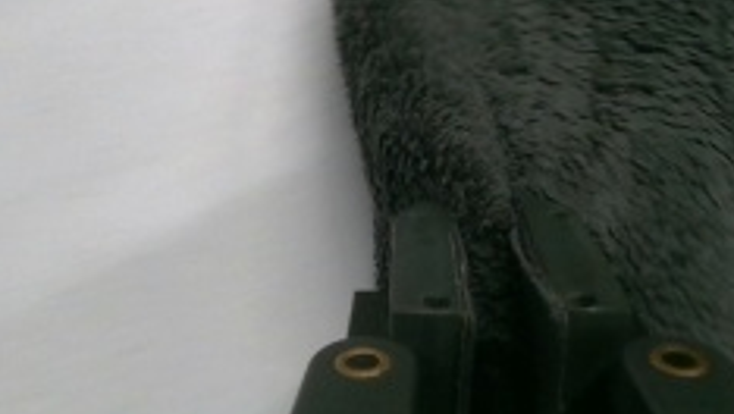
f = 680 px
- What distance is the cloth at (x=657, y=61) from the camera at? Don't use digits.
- Six inches.
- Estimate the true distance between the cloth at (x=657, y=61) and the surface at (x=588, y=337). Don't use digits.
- Four inches.
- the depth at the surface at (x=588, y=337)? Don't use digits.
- Three inches.
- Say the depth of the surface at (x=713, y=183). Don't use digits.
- Six inches.
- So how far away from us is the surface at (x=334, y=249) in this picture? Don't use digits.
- Five inches.
